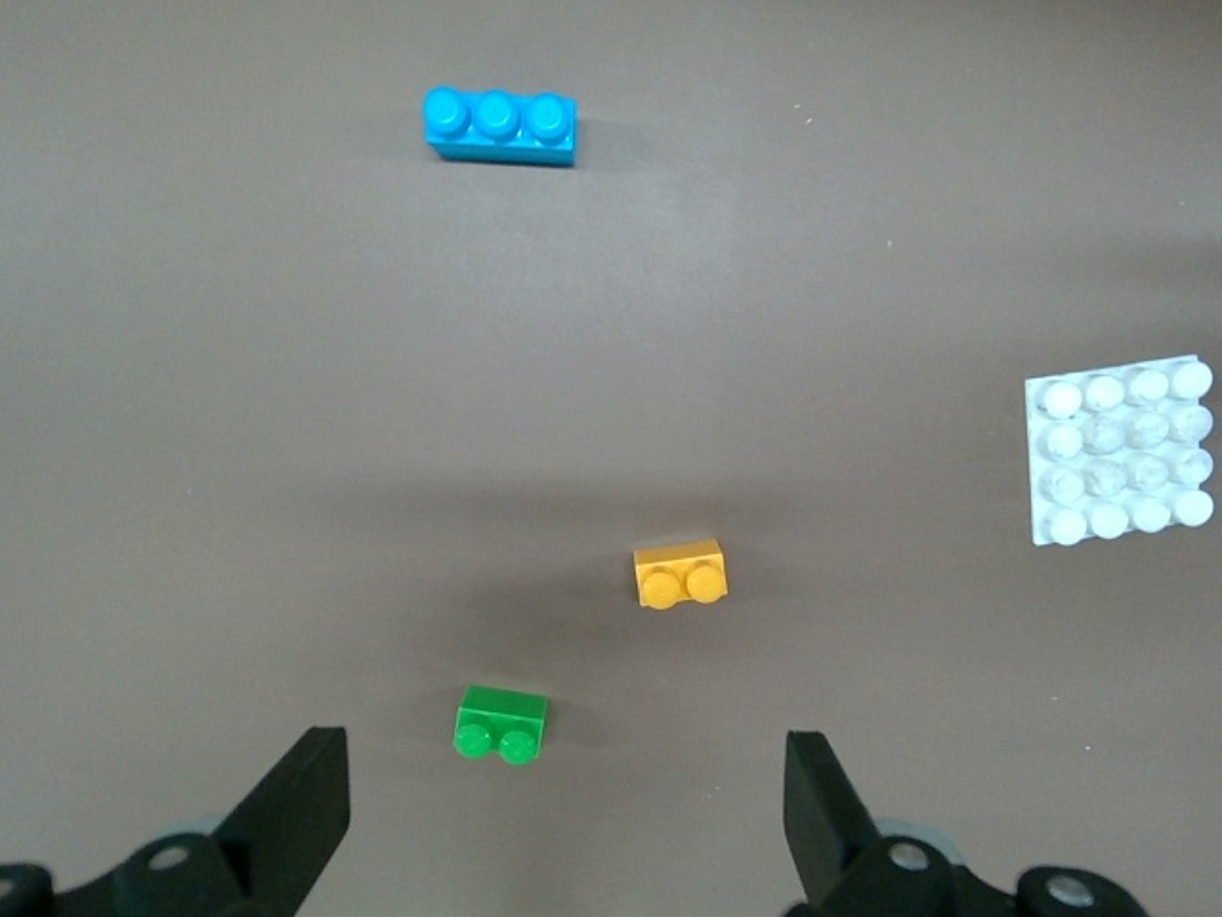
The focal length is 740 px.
To fit around the green brick seen at (x=503, y=721), the fingers should spread 0.044 meters.
The estimated length of the blue three-stud brick seen at (x=493, y=125) is 0.093 meters.
The green brick seen at (x=503, y=721) is at a depth of 0.534 meters.
The estimated width of the glossy yellow block is 0.041 meters.
The overall length of the glossy yellow block works out to 0.060 meters.
The camera sees the glossy yellow block at a depth of 0.512 meters.
The camera depth at the blue three-stud brick seen at (x=493, y=125) is 0.456 meters.
Going straight from the green brick seen at (x=503, y=721) to the blue three-stud brick seen at (x=493, y=125) covers 0.403 meters.
